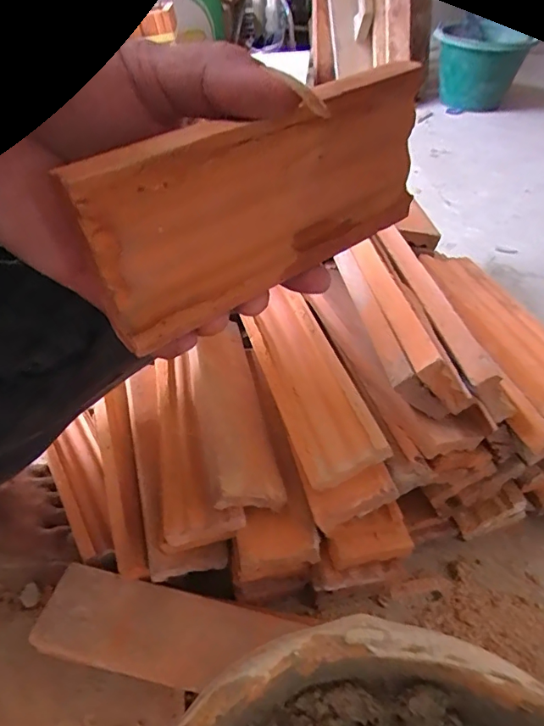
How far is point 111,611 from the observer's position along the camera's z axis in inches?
14.60

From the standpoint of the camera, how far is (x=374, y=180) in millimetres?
211

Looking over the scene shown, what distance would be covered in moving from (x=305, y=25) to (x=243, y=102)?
63.39 inches

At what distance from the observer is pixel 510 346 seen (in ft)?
1.28

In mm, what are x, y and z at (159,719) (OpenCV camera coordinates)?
(-87, 277, 370)

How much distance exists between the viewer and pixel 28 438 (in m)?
0.31

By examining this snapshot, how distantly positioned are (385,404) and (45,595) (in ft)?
1.15

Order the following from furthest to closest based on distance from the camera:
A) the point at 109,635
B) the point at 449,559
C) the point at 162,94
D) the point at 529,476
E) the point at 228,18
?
the point at 228,18 > the point at 449,559 > the point at 529,476 > the point at 109,635 > the point at 162,94

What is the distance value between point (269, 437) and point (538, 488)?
263 millimetres

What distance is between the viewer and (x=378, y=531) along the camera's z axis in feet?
1.18

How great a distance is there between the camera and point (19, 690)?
0.39 meters

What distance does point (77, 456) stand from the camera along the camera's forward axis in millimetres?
516

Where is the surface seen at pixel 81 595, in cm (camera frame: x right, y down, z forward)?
(-15.0, 18.4, 37.6)

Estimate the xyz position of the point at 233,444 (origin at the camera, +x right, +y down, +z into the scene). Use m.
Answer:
(-0.031, 0.065, 0.377)

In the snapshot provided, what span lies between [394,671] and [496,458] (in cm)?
19.3

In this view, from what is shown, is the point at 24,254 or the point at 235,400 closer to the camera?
the point at 24,254

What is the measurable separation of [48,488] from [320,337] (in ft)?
1.07

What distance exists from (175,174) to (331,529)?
270 mm

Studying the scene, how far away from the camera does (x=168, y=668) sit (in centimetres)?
34.8

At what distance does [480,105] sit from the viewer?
1273 mm

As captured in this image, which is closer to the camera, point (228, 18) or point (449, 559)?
point (449, 559)

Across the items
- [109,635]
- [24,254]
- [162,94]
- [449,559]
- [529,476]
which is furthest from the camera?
[449,559]

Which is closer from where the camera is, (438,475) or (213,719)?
(213,719)
